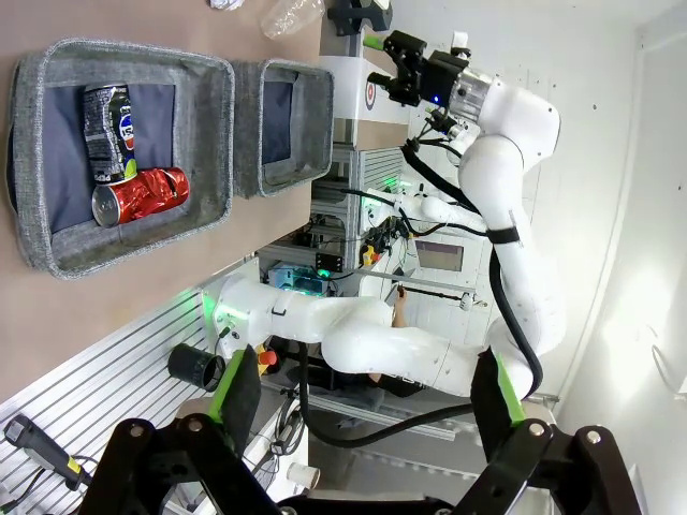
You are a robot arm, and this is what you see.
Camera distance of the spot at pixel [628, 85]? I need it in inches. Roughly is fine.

The depth is 96 in.

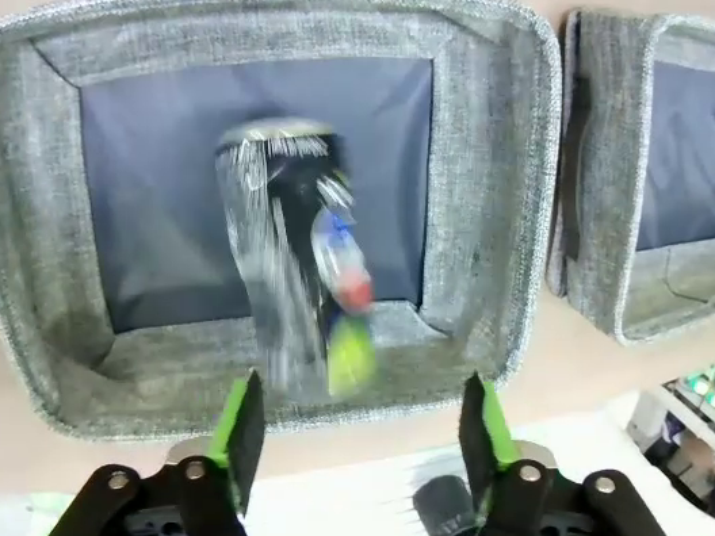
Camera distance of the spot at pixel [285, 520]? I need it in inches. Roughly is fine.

The depth is 23 in.

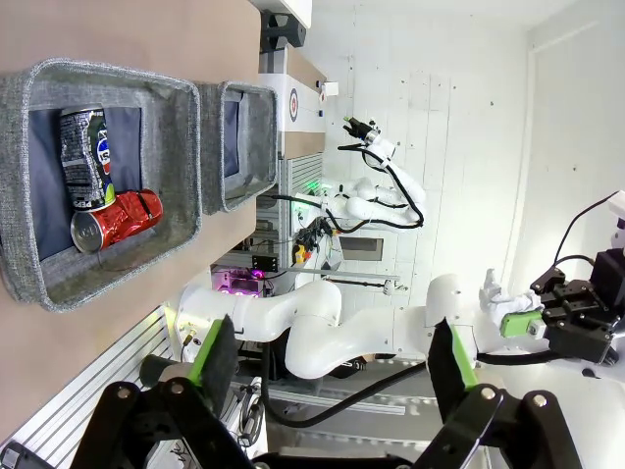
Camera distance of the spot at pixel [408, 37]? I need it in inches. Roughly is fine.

The depth is 117 in.

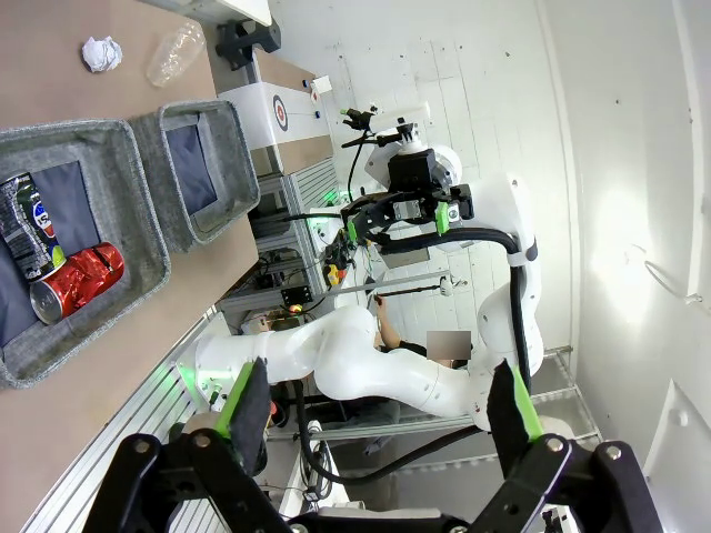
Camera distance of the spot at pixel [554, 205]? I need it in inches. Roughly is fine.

The depth is 126 in.

